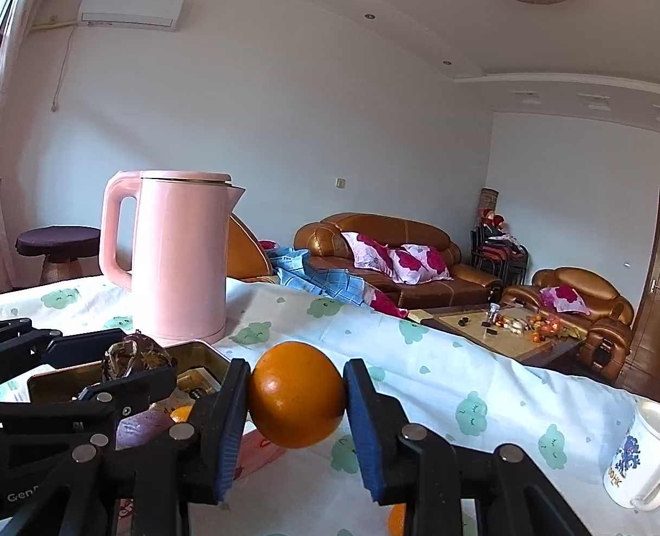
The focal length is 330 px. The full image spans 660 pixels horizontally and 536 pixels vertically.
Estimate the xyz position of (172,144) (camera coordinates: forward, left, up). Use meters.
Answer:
(2.154, 1.149, 0.938)

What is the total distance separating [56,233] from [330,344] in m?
2.08

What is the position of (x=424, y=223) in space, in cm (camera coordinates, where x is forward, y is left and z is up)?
(379.1, -112.4, 53.0)

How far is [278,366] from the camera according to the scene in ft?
0.35

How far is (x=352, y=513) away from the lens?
0.665 ft

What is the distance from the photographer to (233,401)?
0.09 m

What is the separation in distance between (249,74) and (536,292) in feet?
11.11

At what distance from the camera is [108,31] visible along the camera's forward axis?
1.58m

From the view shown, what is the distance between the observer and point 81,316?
0.39m

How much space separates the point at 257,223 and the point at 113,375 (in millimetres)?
2639

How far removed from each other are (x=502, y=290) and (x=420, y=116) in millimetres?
2145

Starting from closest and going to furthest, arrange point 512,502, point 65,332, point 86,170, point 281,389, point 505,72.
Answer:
point 512,502 < point 281,389 < point 65,332 < point 86,170 < point 505,72

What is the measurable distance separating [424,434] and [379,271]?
2.45 meters

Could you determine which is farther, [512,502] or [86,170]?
[86,170]

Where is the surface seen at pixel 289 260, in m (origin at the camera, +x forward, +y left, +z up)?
(1.500, 0.185, 0.032)

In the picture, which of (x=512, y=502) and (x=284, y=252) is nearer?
(x=512, y=502)

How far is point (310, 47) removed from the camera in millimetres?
2526

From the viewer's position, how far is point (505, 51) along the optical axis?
257.0 cm

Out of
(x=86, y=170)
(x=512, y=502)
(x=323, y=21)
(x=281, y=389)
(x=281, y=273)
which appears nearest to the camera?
(x=512, y=502)

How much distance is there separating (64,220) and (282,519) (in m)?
2.54

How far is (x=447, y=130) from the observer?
12.138 ft

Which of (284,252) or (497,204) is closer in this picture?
(284,252)

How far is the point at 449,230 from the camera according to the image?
13.402 feet
